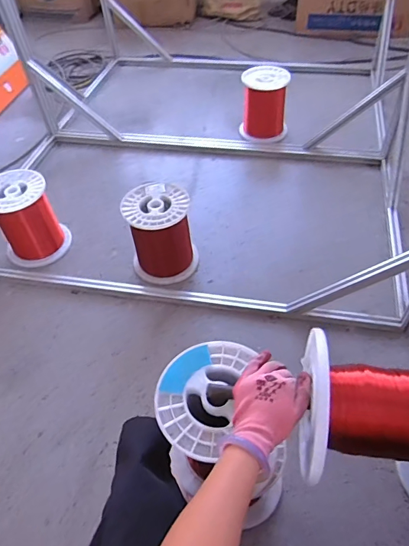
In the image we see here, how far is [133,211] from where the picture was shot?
1132 millimetres

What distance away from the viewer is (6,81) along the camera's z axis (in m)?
2.06

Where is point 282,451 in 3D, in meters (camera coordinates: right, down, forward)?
(0.139, 0.319, 0.700)

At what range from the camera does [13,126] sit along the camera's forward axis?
189.9 centimetres

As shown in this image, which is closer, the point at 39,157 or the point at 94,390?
the point at 94,390

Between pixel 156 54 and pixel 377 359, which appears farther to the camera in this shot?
pixel 156 54

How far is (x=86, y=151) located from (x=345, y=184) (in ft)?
3.55

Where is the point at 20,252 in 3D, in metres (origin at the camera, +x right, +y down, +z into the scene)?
(-0.594, -0.065, 1.332)

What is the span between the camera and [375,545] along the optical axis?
769 millimetres

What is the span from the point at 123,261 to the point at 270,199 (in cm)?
59.8

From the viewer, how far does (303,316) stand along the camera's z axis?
1.10 m

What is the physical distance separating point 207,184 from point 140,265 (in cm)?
47.3

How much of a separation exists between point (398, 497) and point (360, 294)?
55.7 centimetres

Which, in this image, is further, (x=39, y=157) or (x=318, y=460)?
(x=39, y=157)

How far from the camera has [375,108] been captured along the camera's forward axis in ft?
5.64

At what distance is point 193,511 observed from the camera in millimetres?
382

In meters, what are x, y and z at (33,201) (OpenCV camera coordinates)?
(-0.501, -0.208, 1.210)

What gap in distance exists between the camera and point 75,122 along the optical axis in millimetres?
1805

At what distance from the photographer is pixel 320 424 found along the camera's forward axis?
446mm

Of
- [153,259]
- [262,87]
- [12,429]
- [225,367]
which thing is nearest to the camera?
[225,367]

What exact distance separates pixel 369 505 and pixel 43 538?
2.227 ft

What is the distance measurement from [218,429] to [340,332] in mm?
675

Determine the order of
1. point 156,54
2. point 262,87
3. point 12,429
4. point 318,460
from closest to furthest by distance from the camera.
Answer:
1. point 318,460
2. point 12,429
3. point 262,87
4. point 156,54
